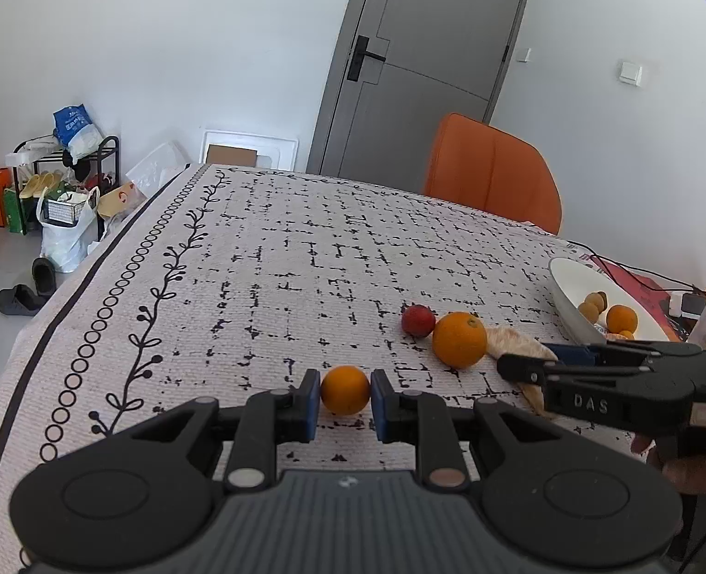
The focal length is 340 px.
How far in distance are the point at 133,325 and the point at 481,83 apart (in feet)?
6.233

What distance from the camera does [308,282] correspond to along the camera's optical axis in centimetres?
25.2

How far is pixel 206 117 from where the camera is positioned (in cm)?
138.8

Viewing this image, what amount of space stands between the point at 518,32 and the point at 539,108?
0.560 metres

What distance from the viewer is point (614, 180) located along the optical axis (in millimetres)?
889

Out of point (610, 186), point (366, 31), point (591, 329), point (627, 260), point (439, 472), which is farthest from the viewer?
point (366, 31)

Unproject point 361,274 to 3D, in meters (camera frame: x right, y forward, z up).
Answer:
(0.007, 0.280, 0.011)

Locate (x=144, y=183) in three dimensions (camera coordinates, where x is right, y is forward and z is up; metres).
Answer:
(-0.930, 1.285, 0.473)

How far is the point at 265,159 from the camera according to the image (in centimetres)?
155.6

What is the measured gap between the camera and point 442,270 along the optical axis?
0.322 metres

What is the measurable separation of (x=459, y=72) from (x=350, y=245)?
1.641 meters

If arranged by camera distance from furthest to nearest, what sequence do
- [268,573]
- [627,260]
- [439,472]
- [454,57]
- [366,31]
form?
[454,57] > [366,31] > [627,260] > [439,472] > [268,573]

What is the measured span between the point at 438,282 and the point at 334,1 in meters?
1.575

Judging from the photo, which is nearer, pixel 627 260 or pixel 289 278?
pixel 289 278

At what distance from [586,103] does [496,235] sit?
1.091 metres

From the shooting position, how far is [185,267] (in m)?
0.230

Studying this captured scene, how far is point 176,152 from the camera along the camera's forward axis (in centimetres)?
134.0

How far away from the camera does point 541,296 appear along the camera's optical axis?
1.142ft

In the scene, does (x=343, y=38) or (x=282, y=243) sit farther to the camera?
(x=343, y=38)

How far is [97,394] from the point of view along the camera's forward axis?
0.426ft

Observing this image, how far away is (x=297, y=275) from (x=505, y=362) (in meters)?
0.165

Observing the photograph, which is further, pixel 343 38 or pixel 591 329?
pixel 343 38

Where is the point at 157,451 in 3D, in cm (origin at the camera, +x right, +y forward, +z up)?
(-4.2, 5.9, -3.5)
